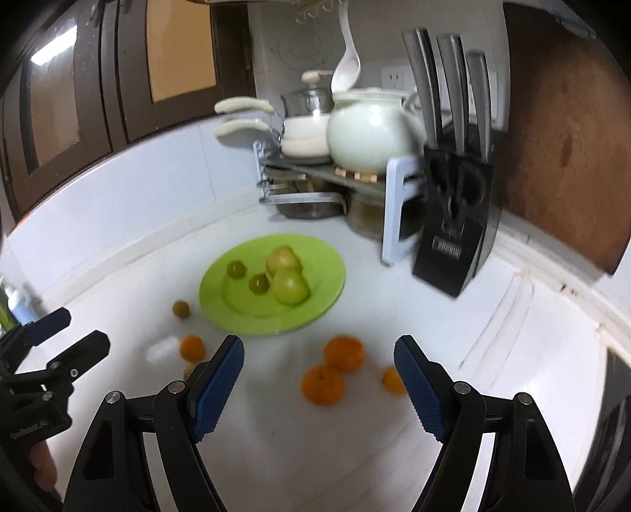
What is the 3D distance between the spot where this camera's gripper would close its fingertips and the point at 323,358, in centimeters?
14.5

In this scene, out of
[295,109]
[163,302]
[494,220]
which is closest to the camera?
[494,220]

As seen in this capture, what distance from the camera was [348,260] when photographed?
400mm

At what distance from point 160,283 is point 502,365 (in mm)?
557

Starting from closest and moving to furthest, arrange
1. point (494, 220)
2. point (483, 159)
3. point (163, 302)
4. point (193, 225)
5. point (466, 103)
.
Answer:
point (466, 103), point (483, 159), point (494, 220), point (163, 302), point (193, 225)

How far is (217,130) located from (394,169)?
0.41m

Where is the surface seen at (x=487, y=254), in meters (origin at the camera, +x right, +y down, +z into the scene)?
(0.287, -0.028, 0.342)

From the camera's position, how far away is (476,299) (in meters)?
0.30

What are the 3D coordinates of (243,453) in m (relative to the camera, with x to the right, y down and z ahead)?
(-0.072, 0.174, 0.175)

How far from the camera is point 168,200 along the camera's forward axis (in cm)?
47.4

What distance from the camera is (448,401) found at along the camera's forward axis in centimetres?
6.5

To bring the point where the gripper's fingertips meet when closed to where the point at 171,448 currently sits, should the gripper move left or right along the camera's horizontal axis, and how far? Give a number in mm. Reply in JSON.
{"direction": "left", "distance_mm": 41}

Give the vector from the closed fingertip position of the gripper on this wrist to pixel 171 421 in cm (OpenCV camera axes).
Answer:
(-4.6, 0.9, -7.6)

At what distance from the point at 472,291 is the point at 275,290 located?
0.29 meters

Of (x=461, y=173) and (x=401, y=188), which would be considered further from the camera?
(x=401, y=188)

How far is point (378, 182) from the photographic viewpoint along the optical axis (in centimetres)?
32.5

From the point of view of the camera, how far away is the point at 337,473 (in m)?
0.16

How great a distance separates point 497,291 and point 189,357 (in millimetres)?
446

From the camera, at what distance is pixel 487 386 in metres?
0.20

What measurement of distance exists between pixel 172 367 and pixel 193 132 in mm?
482

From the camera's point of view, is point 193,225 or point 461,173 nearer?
point 461,173

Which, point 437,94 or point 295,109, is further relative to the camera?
point 295,109

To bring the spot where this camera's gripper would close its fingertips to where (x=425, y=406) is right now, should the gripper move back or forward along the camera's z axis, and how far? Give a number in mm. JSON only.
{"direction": "back", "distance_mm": 57}

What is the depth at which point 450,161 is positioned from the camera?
208mm

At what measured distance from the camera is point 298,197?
45.0 cm

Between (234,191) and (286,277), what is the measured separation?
0.39 meters

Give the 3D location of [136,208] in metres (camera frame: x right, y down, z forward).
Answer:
(-0.419, -0.142, 0.429)
